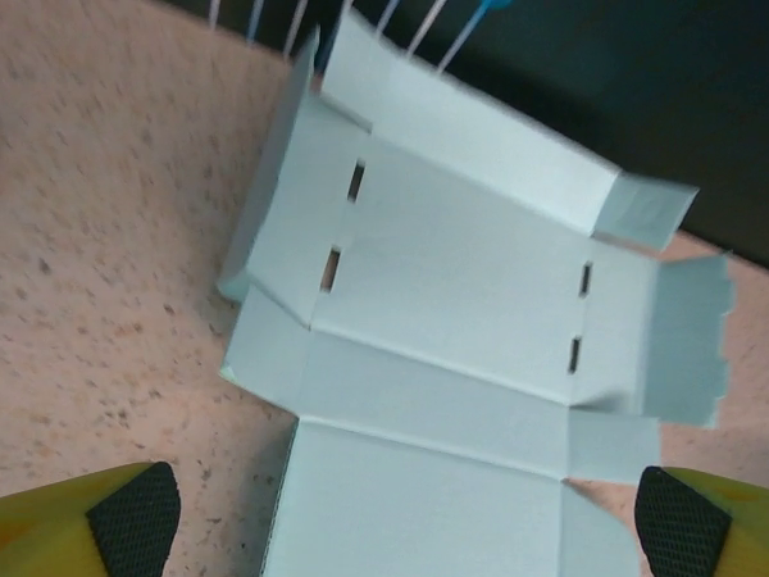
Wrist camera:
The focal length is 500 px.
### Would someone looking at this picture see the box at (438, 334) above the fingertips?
yes

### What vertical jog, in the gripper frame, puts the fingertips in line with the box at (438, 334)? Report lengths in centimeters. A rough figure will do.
down: 5 cm

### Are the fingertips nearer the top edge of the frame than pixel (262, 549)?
yes

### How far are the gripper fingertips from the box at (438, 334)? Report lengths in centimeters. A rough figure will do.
16 cm

